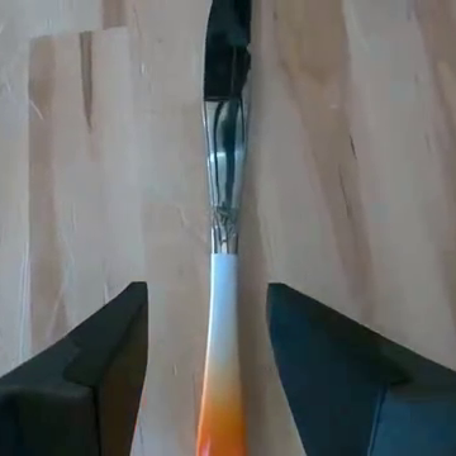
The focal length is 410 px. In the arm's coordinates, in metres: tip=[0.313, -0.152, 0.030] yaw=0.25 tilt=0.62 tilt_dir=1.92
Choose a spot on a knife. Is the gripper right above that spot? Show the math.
Knife: at (227, 57)
Spot straight below the gripper: (207, 312)
Gap right in the picture ≈ 0.010 m
Gap up in the picture ≈ 0.096 m
Picture right, in the arm's axes = (cos(yaw), sin(yaw)) = (cos(0.25), sin(0.25)) = (0.969, 0.247)
Picture up, in the arm's axes = (-sin(yaw), cos(yaw)) = (-0.247, 0.969)
Move = gap right × picture right + gap up × picture up = 0.010 × (0.969, 0.247) + 0.096 × (-0.247, 0.969) = (-0.014, 0.095) m
Goal = tip + move = (0.313, -0.152) + (-0.014, 0.095) = (0.299, -0.057) m
Distance to move = √((-0.014)² + 0.095²) = 0.096 m
Lined up (within 0.02 m)? 0.096 ≥ 0.02, so no
